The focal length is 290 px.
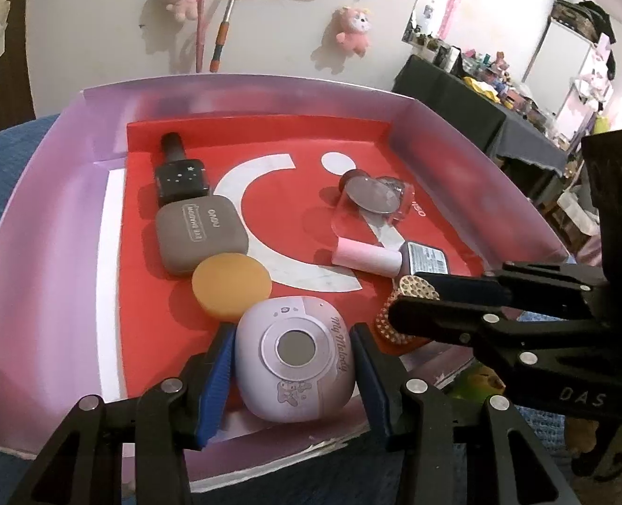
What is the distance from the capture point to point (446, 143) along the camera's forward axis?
0.249 metres

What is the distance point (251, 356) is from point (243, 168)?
6.30 inches

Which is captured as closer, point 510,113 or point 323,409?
point 323,409

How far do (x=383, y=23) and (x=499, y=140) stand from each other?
2.559 feet

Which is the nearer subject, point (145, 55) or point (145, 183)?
point (145, 183)

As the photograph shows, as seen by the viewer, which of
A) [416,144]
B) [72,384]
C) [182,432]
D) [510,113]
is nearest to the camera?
[182,432]

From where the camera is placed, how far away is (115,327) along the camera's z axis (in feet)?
0.377

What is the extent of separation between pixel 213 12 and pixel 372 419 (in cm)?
127.0

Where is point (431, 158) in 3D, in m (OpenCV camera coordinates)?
(0.125, -0.096, 0.269)

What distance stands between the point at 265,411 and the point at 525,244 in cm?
22.7

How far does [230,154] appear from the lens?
0.221 m

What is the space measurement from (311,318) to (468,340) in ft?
0.222

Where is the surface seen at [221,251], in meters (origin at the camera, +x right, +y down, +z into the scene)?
(-0.046, -0.001, 0.144)

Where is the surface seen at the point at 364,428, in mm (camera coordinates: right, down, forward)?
(19, 59, 83)

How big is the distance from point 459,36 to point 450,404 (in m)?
1.943

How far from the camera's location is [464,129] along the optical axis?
108.5 cm

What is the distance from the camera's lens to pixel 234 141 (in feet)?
0.747

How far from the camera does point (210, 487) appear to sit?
2.26 inches

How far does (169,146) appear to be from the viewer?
0.610ft

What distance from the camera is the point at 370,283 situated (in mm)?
176

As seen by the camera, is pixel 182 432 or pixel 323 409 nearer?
pixel 182 432

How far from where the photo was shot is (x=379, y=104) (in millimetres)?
259

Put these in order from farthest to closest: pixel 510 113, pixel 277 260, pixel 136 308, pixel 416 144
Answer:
pixel 510 113 → pixel 416 144 → pixel 277 260 → pixel 136 308
